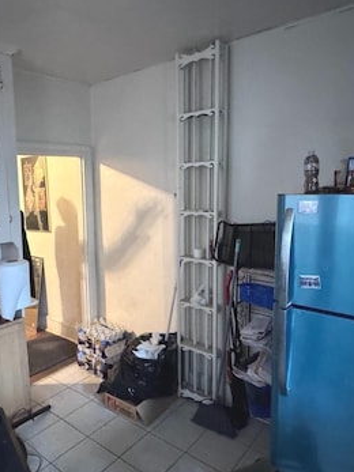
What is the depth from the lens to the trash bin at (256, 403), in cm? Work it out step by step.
Edges: (257, 385), (257, 418)
True size parallel to the image plane ≈ 21.7 cm
Apparent size = 418 - 385 = 33 px
Focal length ≈ 340 px
Depth = focal length * true size / apparent size = 340 * 21.7 / 33 = 223.6 cm
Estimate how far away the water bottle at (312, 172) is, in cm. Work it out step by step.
Edges: (311, 150), (311, 192)
True size parallel to the image plane ≈ 21.6 cm
Apparent size = 192 - 150 = 42 px
Depth = focal length * true size / apparent size = 340 * 21.6 / 42 = 174.9 cm
